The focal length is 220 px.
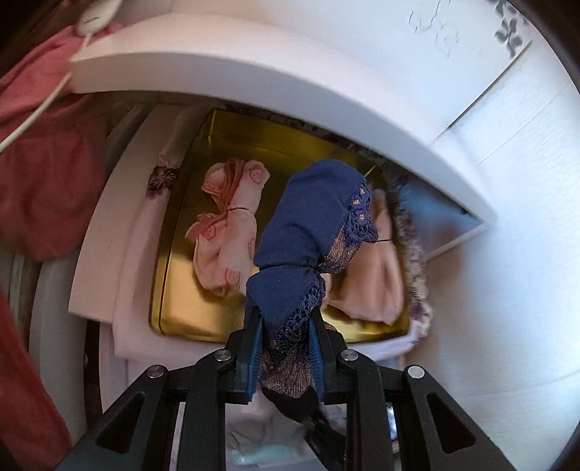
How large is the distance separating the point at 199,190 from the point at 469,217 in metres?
0.41

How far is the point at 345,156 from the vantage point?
0.33 metres

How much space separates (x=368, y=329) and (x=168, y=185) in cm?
28.8

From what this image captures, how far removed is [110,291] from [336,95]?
0.25 metres

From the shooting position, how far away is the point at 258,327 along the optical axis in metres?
0.10

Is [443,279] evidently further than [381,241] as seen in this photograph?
Yes

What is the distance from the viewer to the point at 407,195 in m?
0.40

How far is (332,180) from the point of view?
0.408ft

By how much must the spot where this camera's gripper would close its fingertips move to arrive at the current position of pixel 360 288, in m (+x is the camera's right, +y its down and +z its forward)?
(0.080, 0.009, 0.105)

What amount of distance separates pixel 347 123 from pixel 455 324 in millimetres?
409

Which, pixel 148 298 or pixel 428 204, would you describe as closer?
pixel 148 298

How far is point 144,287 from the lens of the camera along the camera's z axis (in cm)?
18.0

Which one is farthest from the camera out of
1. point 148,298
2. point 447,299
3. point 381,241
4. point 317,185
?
point 447,299

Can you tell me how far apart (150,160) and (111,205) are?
0.08 m

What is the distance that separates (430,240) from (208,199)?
380 millimetres

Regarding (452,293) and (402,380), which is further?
(452,293)

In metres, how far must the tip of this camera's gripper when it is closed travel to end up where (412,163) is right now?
0.15

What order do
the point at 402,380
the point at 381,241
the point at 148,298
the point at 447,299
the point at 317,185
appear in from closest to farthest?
the point at 402,380
the point at 317,185
the point at 148,298
the point at 381,241
the point at 447,299

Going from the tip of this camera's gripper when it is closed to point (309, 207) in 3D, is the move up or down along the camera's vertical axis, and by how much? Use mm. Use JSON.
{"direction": "up", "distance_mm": 57}

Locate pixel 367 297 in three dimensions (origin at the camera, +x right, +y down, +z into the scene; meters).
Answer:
(0.087, 0.053, 0.230)

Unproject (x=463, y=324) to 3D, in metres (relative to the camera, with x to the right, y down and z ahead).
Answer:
(0.328, 0.141, 0.305)

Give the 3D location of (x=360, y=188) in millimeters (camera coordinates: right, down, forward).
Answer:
(43, -36, 126)

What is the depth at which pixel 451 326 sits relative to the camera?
1.079ft

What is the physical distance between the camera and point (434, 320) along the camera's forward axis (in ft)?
1.20

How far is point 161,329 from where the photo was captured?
0.18m

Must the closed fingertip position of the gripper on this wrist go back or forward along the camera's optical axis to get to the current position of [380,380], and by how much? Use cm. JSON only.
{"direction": "back", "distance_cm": 7.2}

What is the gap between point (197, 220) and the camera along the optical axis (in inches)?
9.66
